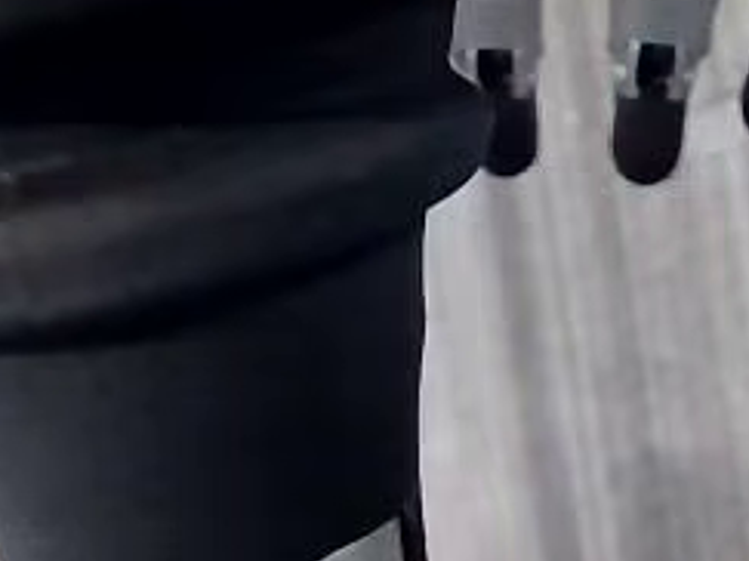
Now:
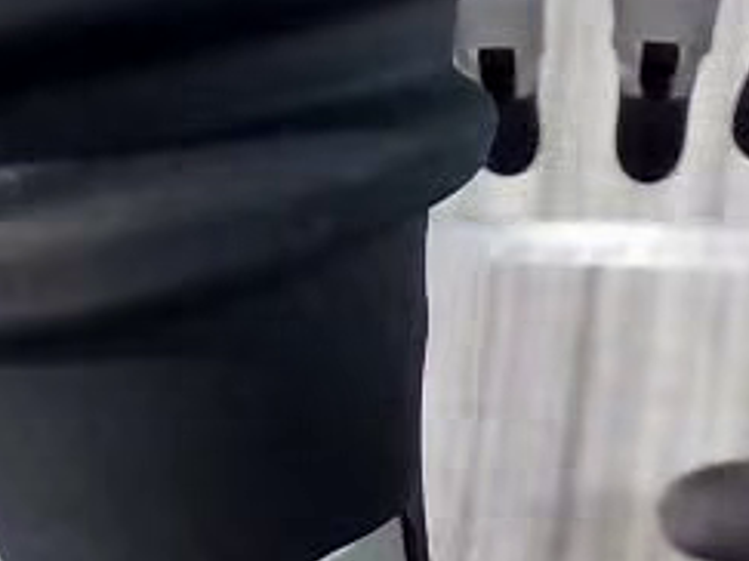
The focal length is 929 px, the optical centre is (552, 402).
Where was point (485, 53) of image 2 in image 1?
on the gripper
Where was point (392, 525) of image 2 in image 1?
on the gripper
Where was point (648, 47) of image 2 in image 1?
on the gripper
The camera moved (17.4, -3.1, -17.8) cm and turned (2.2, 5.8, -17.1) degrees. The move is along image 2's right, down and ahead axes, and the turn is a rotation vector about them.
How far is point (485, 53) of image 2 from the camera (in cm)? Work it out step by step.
In image 1: it moves with the camera, so can't triangulate
Depth by eye ~ 13.1 cm
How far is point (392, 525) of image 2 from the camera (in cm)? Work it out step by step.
In image 1: it moves with the camera, so can't triangulate
Depth by eye ~ 7.2 cm
